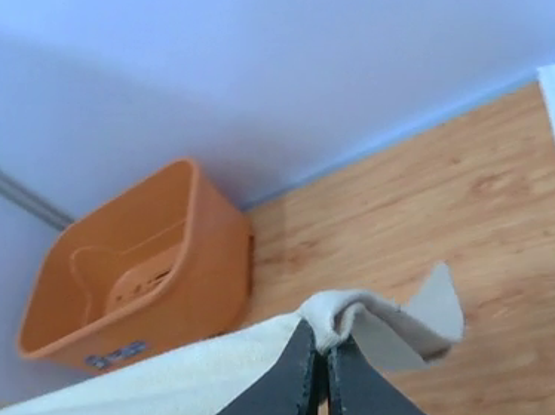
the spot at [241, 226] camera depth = 0.97 m
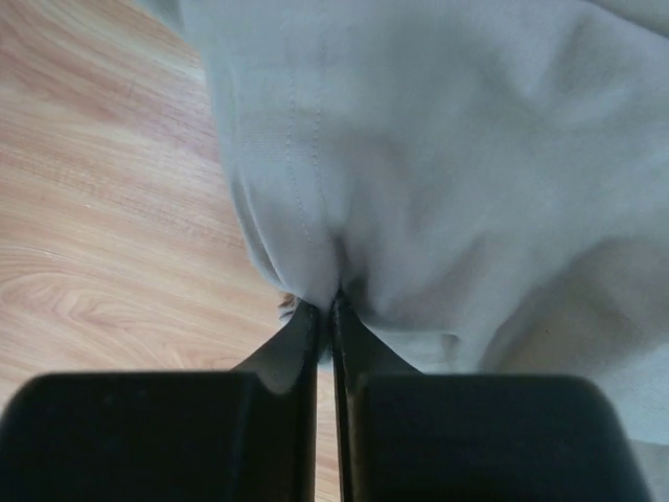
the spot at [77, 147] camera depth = 0.13 m
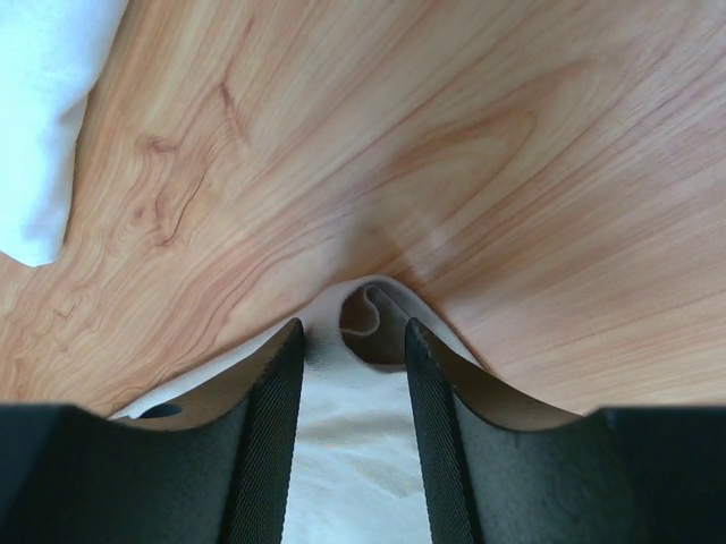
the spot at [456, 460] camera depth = 0.07 m
